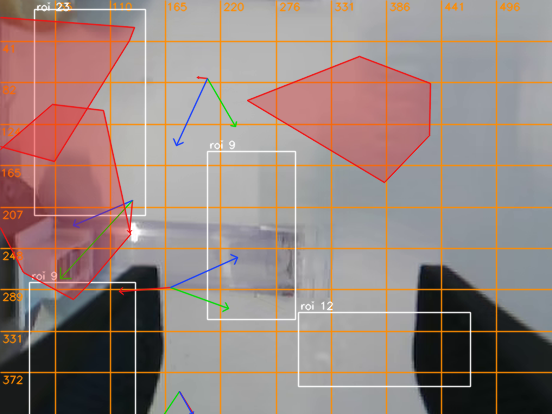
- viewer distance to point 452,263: 296 mm
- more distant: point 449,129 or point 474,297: point 449,129
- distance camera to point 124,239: 296 mm
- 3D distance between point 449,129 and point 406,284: 81 mm
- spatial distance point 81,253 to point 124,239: 22 mm
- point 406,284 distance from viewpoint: 298 mm
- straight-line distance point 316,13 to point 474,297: 203 mm
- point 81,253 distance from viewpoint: 283 mm
